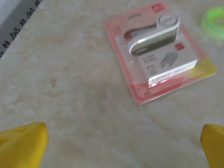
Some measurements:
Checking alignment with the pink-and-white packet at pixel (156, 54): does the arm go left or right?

It's right for the pink-and-white packet at pixel (156, 54).

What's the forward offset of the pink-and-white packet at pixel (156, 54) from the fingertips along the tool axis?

It's 3.8 inches.

